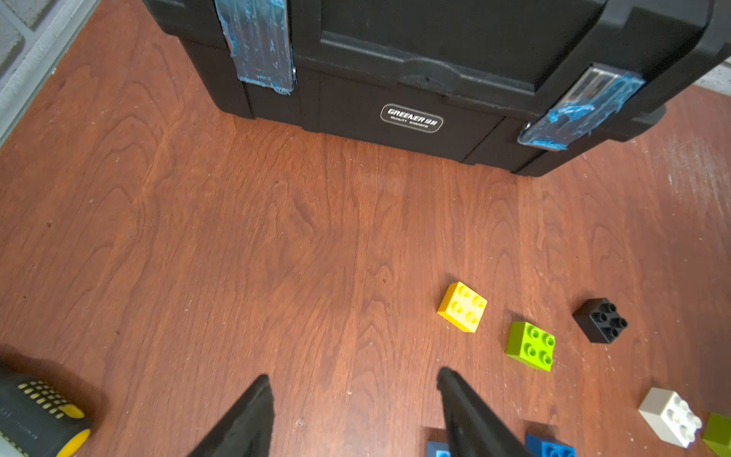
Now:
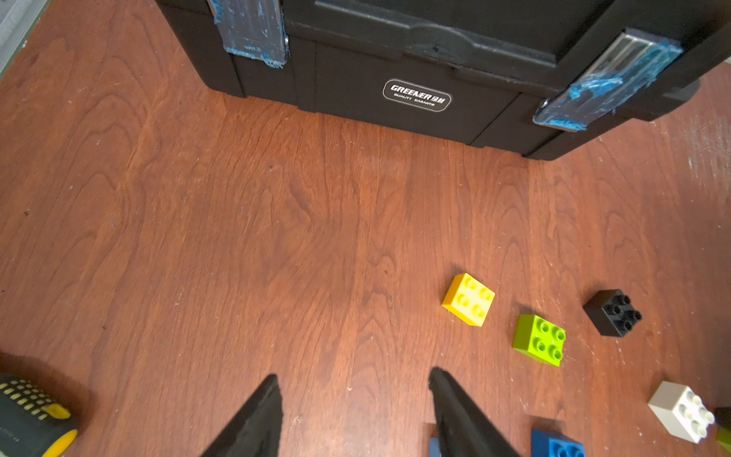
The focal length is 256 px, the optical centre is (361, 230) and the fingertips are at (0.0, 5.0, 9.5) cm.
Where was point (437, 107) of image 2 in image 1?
[430, 129]
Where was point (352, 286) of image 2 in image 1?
[352, 294]
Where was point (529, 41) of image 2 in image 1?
[510, 72]
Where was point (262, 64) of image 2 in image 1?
[271, 91]
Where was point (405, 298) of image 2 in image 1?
[402, 306]
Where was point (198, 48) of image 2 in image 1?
[214, 76]
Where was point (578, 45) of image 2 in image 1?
[553, 76]
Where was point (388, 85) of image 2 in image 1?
[385, 109]
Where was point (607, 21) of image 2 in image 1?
[575, 58]
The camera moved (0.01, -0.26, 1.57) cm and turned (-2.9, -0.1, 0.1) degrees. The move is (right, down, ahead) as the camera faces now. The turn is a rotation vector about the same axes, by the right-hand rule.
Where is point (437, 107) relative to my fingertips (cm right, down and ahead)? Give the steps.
Same point in image 1: (430, 129)
Lens distortion: small
Without the rotation = (430, 129) rotated by (2.9, 0.1, -0.1) degrees = (432, 114)
Shift in y = 114 - 107 = 7 px, too small to triangulate
Depth by eye ≈ 22.9 cm
Right of the camera ≈ 6.8 cm
Down from the camera ≈ -10.4 cm
From the fingertips = (right, down, depth) - fingertips = (6.8, -10.4, 22.9) - (0.0, 5.0, 9.5) = (6.8, -15.4, 13.4) cm
Between the fingers? no
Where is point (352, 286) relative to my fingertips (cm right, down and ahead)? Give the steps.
Same point in image 1: (352, 294)
Lens distortion: small
Without the rotation = (352, 294) rotated by (2.9, 0.1, -0.1) degrees = (353, 280)
Shift in y = 280 - 286 = -6 px, too small to triangulate
Depth by eye ≈ 23.0 cm
Right of the camera ≈ -0.8 cm
Down from the camera ≈ 4.7 cm
From the fingertips = (right, down, depth) - fingertips = (-0.8, 4.7, 23.0) - (0.0, 5.0, 9.5) = (-0.8, -0.3, 13.5) cm
Between the fingers? no
